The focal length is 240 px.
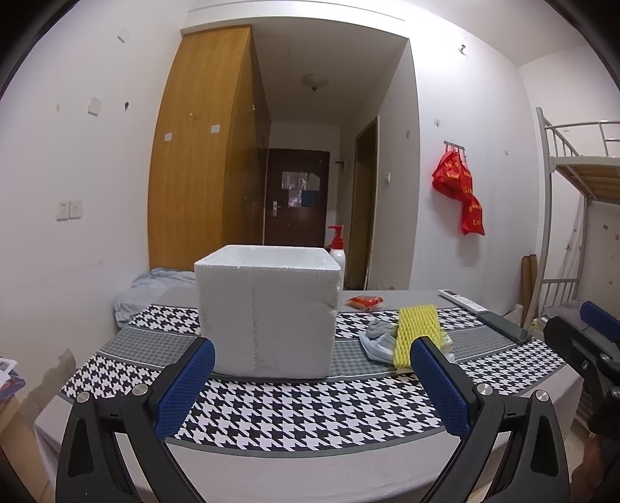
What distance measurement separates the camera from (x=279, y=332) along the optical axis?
0.29 metres

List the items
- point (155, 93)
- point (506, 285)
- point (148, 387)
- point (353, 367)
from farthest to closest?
point (506, 285) > point (155, 93) > point (353, 367) > point (148, 387)

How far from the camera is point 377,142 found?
206.8 cm

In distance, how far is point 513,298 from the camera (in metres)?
1.71

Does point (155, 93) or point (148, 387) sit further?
point (155, 93)

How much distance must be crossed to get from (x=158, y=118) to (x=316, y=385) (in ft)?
6.21

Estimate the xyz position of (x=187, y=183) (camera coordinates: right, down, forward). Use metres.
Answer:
(-0.822, -0.570, 1.349)

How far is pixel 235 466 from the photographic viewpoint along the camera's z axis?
0.16 meters

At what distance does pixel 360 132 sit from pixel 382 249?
5.340 feet

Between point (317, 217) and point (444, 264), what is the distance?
273.9 cm

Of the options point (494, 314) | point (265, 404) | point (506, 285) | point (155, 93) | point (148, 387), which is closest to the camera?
point (148, 387)

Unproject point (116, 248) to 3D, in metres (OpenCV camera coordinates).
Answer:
(-1.131, -0.123, 1.039)

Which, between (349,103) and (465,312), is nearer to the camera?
(465,312)

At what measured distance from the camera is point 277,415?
239mm

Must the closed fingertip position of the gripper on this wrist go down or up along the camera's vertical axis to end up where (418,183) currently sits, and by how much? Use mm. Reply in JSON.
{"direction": "up", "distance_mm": 611}

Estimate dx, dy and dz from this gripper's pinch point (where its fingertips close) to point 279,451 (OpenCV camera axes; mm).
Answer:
(-32, 149, 57)

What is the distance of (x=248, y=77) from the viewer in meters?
1.48

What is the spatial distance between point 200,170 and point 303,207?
2.69 meters

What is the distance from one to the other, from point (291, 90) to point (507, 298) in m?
3.38

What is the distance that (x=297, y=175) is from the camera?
3.80 m

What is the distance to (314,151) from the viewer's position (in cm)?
372.2

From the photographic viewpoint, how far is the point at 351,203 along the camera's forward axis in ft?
9.89

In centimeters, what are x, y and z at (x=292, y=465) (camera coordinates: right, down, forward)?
(-1.9, 18.8, 17.1)

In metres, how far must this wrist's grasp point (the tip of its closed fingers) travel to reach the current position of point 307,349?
0.18

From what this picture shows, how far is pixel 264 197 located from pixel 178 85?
2685mm

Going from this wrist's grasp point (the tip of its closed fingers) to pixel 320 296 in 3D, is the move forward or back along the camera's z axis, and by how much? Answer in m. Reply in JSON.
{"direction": "forward", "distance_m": 0.151}

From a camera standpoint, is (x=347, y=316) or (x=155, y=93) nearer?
(x=347, y=316)
